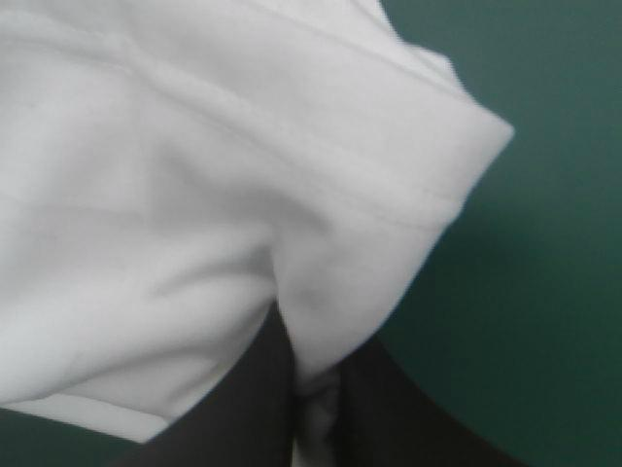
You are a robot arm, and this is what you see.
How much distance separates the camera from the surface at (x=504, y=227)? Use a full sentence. The z-distance from the camera to the surface at (x=504, y=227) is 0.141 metres.
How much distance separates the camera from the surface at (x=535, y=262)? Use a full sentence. The z-distance from the camera to the surface at (x=535, y=262) is 0.143 metres.
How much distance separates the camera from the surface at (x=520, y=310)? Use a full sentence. The z-distance from the camera to the surface at (x=520, y=310) is 0.148 metres.
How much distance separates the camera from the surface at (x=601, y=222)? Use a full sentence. The z-distance from the camera to the surface at (x=601, y=222) is 0.138 metres.
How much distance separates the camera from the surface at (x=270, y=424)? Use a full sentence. The z-distance from the camera to the surface at (x=270, y=424) is 0.070 metres.
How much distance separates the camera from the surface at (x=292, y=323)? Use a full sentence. The z-distance from the camera to the surface at (x=292, y=323) is 0.102 metres.
